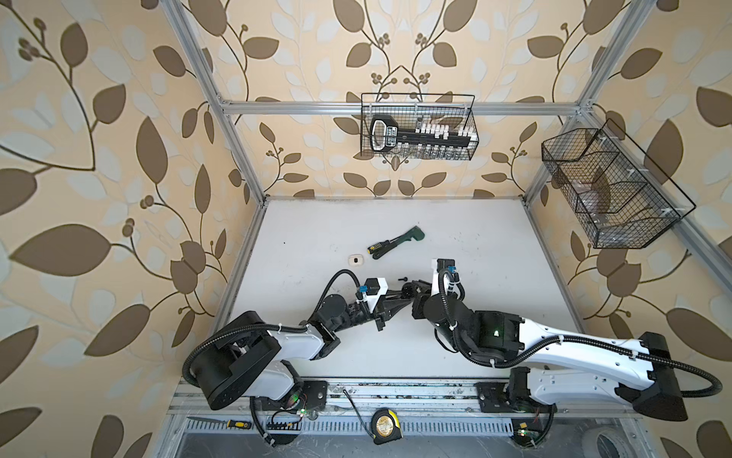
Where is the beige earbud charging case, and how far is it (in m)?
(353, 260), 1.003 m
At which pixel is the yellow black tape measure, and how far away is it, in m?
(385, 427), 0.682 m
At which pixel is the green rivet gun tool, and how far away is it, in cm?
(378, 249), 103.8 cm
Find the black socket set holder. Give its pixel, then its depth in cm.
(386, 134), 84.9 cm
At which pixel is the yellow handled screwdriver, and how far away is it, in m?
(230, 423), 0.705 m
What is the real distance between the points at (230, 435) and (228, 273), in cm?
50.4
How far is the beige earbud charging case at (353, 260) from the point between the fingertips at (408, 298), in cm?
32.8
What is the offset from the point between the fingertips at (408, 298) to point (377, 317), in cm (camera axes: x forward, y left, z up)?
-5.4, 8.0, -3.3
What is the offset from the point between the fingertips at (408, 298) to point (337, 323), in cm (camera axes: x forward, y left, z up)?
-7.6, 17.2, -3.9
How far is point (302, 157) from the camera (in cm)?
110.0
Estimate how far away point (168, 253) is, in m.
0.73
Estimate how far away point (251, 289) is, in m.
0.97
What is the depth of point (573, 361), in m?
0.45
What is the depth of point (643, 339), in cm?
44.0
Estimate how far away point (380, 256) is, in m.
1.04
